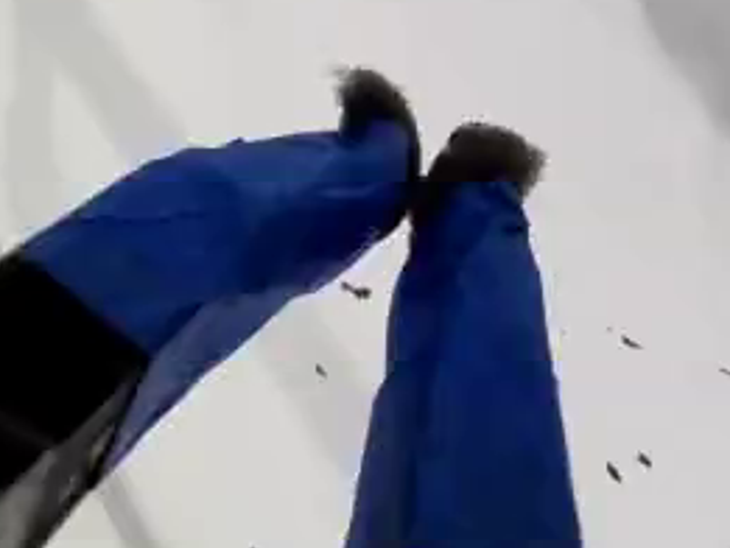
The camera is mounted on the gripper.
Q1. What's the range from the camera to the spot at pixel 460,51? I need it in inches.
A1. 8.8 inches

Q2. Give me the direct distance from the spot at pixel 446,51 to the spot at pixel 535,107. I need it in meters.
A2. 0.021 meters

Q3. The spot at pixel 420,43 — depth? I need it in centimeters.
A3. 23.1 centimeters

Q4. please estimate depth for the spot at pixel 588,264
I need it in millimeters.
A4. 215 millimeters

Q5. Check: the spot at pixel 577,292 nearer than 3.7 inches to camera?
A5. no

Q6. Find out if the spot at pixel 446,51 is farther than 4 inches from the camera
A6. yes

